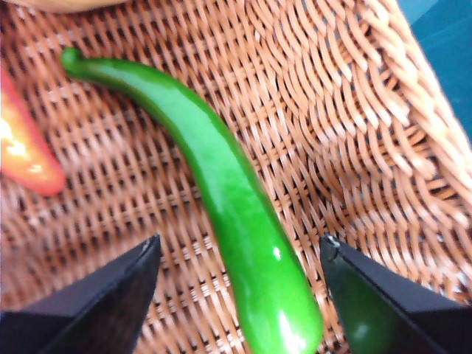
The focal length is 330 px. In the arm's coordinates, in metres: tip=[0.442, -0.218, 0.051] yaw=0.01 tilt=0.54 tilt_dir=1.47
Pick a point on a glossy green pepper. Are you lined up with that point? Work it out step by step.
Glossy green pepper: pixel (228, 199)
Where the gripper would land: (241, 245)
Error right in the image ≈ -0.006 m
Error up in the image ≈ 0.017 m
Image right, in the arm's axes = (cos(yaw), sin(yaw)) = (cos(0.01), sin(0.01)) = (1.000, 0.010)
Image up, in the arm's axes = (-sin(yaw), cos(yaw)) = (-0.010, 1.000)
Move = error right × image right + error up × image up = -0.006 × (1.000, 0.010) + 0.017 × (-0.010, 1.000) = (-0.006, 0.017) m
Goal = tip + move = (0.442, -0.218) + (-0.006, 0.017) = (0.436, -0.201) m
Distance to move = √((-0.006)² + 0.017²) = 0.018 m
Lined up (within 0.02 m)? 0.018 < 0.02, so yes
